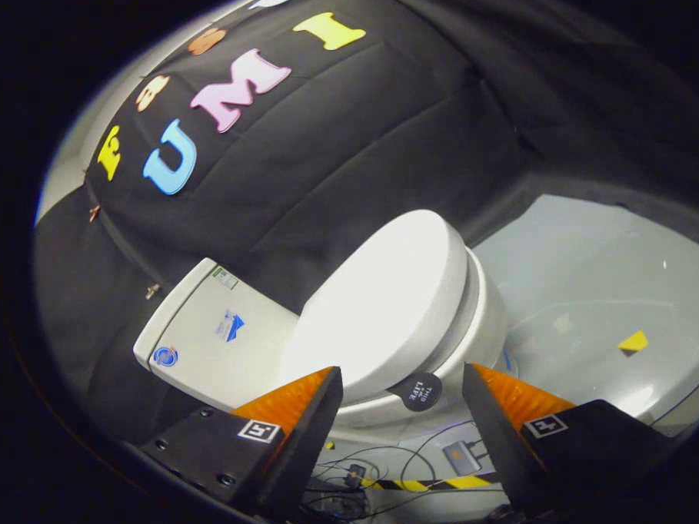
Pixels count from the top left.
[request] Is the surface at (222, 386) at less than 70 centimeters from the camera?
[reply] Yes.
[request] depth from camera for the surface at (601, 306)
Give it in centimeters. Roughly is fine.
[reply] About 32 centimeters.
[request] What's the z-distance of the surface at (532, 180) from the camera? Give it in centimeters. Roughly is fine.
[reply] About 72 centimeters.
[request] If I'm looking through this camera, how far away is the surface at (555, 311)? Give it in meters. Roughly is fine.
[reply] About 0.42 meters.
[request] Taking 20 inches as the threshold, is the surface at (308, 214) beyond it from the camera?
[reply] Yes.
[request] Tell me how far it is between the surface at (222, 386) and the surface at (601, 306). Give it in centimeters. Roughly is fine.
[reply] About 78 centimeters.
